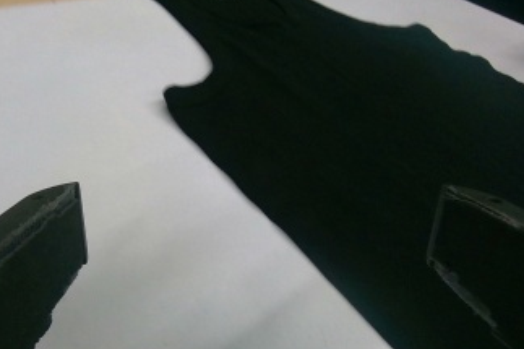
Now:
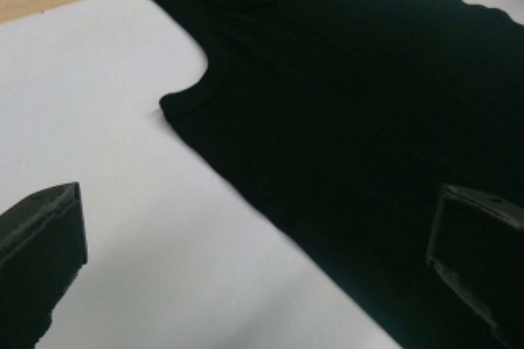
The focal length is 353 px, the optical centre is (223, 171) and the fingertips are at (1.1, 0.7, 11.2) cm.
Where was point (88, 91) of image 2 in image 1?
[92, 76]
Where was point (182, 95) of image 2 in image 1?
[185, 91]
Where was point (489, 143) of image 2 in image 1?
[472, 167]
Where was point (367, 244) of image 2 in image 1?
[362, 246]
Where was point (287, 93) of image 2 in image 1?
[287, 102]
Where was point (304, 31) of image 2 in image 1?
[305, 51]
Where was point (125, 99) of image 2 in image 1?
[129, 88]
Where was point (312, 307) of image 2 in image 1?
[309, 309]
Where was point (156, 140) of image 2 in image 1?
[158, 128]
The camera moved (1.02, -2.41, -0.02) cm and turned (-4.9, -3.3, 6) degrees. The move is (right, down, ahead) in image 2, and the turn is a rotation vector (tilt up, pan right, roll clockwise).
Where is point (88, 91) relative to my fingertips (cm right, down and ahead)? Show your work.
Match in image 1: (92, 76)
Lens distortion: small
Without the rotation = (92, 76) rotated by (4.9, 3.3, -6) degrees = (101, 59)
Disparity in y = 59 - 91 = -32 px
Pixels from centre = 59 - 171 = -112 px
Depth = (focal length * move down - pixels from centre * move ahead) / disparity = (353 * (-2.41) - (-112) * (-0.02)) / (-32) = (-850.73 - 2.24) / (-32) = -852.97 / (-32) = 26.7 cm
Right of the camera = (x - centre x) * depth / focal length = (88 - 223) * 26.7 / 353 = -10.2 cm
Down from the camera = (y - centre y) * depth / focal length = (91 - 171) * 26.7 / 353 = -6.1 cm
From the fingertips = (right, down, depth) - fingertips = (-10.2, -6.1, 26.7) - (1.1, 0.7, 11.2) = (-11.3, -6.8, 15.5) cm
Between the fingers? no
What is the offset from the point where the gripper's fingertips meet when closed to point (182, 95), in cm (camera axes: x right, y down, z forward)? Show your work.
Match in image 1: (185, 91)
Lens distortion: small
Without the rotation = (185, 91) rotated by (4.9, 3.3, -6) degrees = (195, 63)
Disparity in y = 63 - 95 = -32 px
Pixels from centre = 63 - 171 = -108 px
Depth = (focal length * move down - pixels from centre * move ahead) / disparity = (353 * (-2.41) - (-108) * (-0.02)) / (-32) = (-850.73 - 2.16) / (-32) = -852.89 / (-32) = 26.7 cm
Right of the camera = (x - centre x) * depth / focal length = (182 - 223) * 26.7 / 353 = -3.1 cm
Down from the camera = (y - centre y) * depth / focal length = (95 - 171) * 26.7 / 353 = -5.7 cm
From the fingertips = (right, down, depth) - fingertips = (-3.1, -5.7, 26.7) - (1.1, 0.7, 11.2) = (-4.2, -6.4, 15.5) cm
Between the fingers? no
